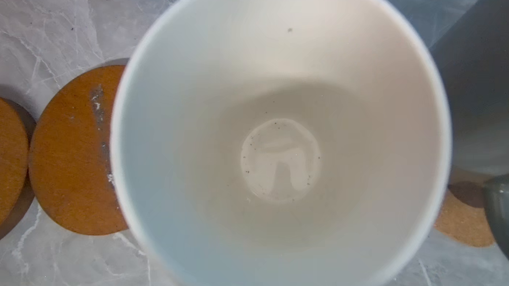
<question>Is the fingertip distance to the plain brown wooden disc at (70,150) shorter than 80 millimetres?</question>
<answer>No</answer>
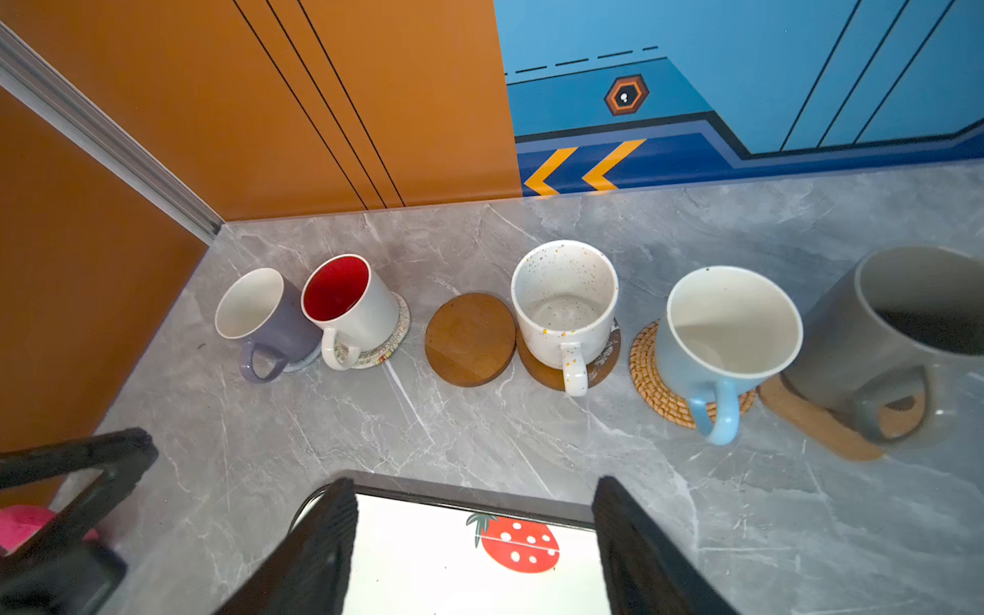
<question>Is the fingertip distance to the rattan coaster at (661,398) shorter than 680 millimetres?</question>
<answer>Yes</answer>
